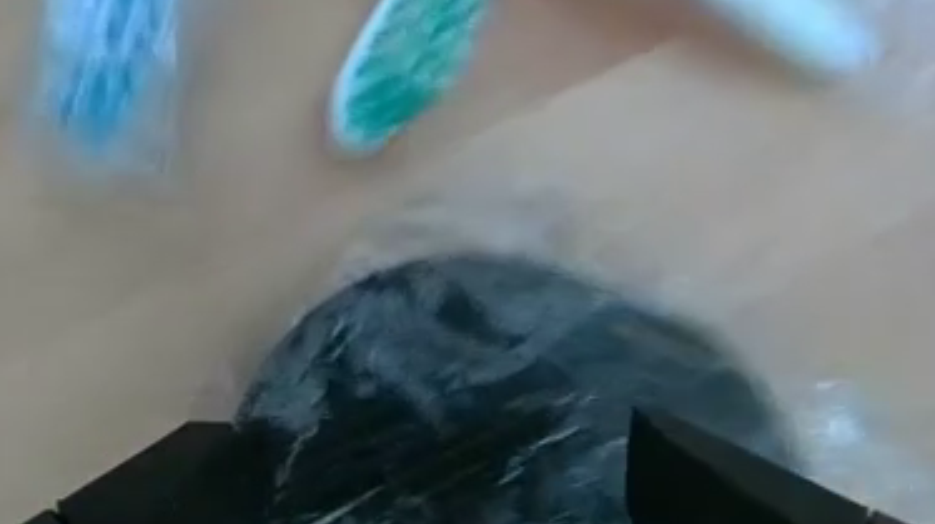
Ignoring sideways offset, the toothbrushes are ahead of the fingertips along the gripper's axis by 1.3 in.
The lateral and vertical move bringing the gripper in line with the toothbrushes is 0.1 in left and 1.9 in up.
